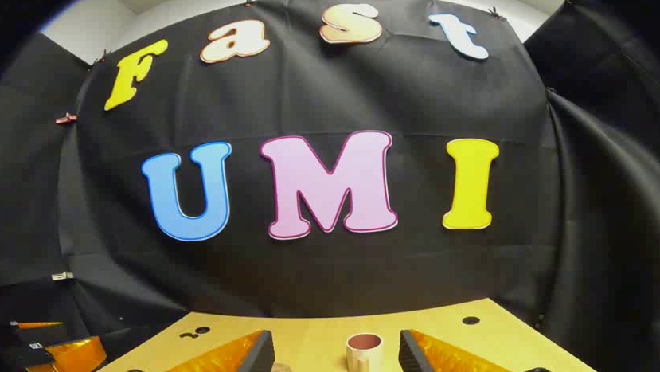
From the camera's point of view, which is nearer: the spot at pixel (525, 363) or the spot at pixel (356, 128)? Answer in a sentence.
From the camera's viewpoint, the closer of the spot at pixel (525, 363) and the spot at pixel (356, 128) is the spot at pixel (525, 363).
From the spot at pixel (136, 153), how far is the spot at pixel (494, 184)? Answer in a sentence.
The spot at pixel (136, 153) and the spot at pixel (494, 184) are 109.3 cm apart.
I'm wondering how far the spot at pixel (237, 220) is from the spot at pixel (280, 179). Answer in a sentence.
The distance of the spot at pixel (280, 179) from the spot at pixel (237, 220) is about 17.4 cm.
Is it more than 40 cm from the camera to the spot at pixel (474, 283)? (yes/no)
yes
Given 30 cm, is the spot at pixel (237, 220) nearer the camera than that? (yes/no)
no
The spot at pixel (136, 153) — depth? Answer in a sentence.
The spot at pixel (136, 153) has a depth from the camera of 62.0 cm.
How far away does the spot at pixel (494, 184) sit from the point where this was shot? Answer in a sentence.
The spot at pixel (494, 184) is at a depth of 66.6 cm.
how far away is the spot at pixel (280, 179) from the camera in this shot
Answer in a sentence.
Judging by eye, the spot at pixel (280, 179) is 65.6 cm from the camera.
